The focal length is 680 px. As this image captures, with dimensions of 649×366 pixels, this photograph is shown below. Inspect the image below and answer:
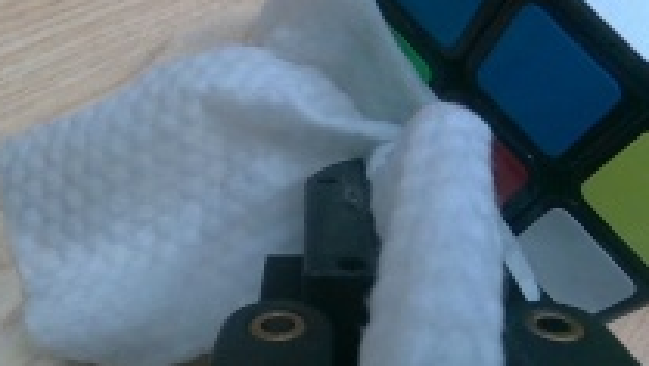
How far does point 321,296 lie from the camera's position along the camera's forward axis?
75 mm

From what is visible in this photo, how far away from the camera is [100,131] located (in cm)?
9.0

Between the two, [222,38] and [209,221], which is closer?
[209,221]

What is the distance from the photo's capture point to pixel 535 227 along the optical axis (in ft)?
0.259

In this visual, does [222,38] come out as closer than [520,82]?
No

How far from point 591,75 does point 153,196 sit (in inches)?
2.21

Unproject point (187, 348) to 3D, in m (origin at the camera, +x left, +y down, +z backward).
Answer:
(0.018, 0.021, -0.086)

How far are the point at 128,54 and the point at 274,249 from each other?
0.054m

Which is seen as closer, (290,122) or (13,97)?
(290,122)

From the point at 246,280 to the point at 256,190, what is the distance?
12 mm

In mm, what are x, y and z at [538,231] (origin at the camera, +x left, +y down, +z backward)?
(-25, 6, -79)

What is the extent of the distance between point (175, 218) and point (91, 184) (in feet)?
0.040

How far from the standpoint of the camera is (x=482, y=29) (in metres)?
0.081

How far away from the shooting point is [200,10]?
12.9 centimetres

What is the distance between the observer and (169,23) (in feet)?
0.413

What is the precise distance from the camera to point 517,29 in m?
0.078

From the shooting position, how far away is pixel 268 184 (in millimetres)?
90
